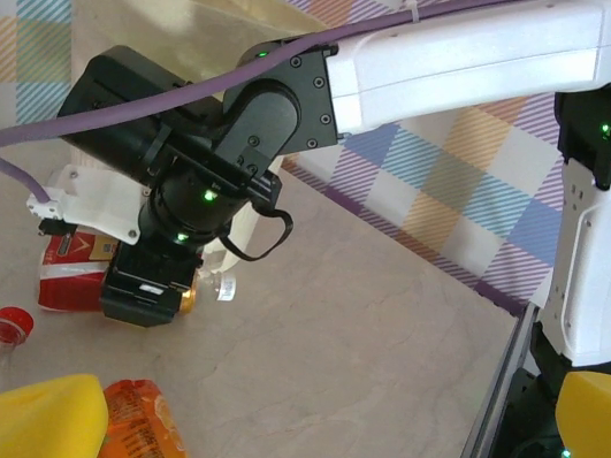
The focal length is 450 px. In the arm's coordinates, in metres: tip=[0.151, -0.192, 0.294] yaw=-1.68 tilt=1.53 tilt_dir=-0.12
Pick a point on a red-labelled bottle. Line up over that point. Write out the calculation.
Red-labelled bottle: at (7, 328)
Where the gripper would land: below the image
Gap right in the image ≈ -0.183 m
Gap up in the image ≈ 0.208 m
Image right, in the arm's axes = (cos(yaw), sin(yaw)) = (cos(-1.68), sin(-1.68)) = (-0.109, -0.994)
Image up, in the arm's axes = (-sin(yaw), cos(yaw)) = (0.994, -0.109)
Move = gap right × image right + gap up × image up = -0.183 × (-0.109, -0.994) + 0.208 × (0.994, -0.109) = (0.227, 0.159) m
Target = tip + move = (0.151, -0.192) + (0.227, 0.159) = (0.378, -0.033) m
Length of the move = √(0.227² + 0.159²) = 0.277 m
Lined up before moving (within 0.02 m)? 0.277 ≥ 0.02, so no
